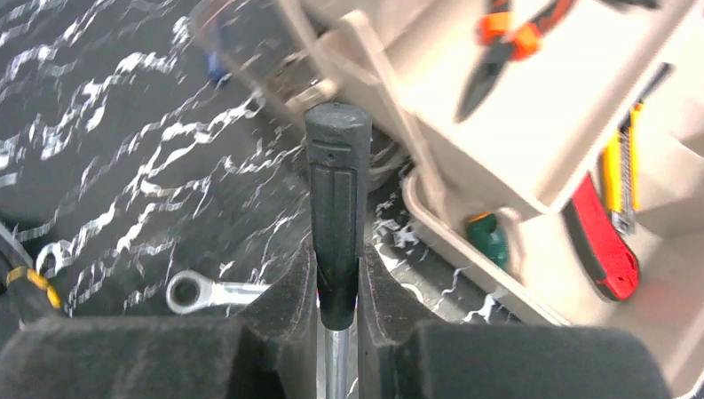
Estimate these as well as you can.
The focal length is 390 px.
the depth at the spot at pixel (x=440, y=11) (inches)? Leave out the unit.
11.4
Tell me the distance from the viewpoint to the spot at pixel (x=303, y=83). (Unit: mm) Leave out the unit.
418
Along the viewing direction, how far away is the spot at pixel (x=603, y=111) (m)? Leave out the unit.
0.248
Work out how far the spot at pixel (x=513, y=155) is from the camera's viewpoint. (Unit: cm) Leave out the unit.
25.4
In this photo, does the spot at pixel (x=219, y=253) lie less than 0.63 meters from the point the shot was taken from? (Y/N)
Y.
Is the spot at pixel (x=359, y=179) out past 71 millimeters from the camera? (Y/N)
Y.
